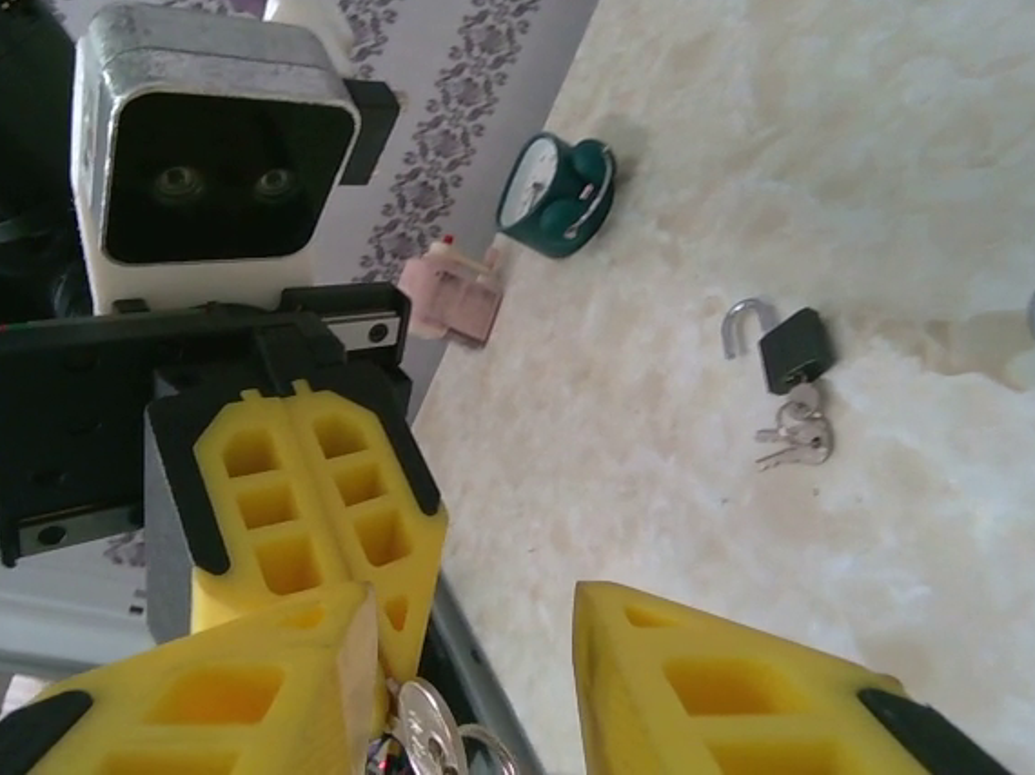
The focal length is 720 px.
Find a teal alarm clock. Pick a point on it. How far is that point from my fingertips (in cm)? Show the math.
Where the fingertips would meet: pixel (475, 616), depth ≈ 9.3 cm
Teal alarm clock: pixel (551, 193), depth ≈ 51.4 cm
Ahead = object depth - fingertip depth = 51.4 - 9.3 = 42.1 cm
Right of the fingertips ≈ 5.7 cm
Down from the fingertips ≈ -14.6 cm
Straight-line distance = √(ahead² + right² + down²) = √(42.1² + 5.7² + (-14.6)²) = 44.9 cm
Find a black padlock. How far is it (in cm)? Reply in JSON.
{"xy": [794, 345], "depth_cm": 31.5}
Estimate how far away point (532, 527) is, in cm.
47.7
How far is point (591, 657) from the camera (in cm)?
8.2
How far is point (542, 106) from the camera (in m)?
0.791
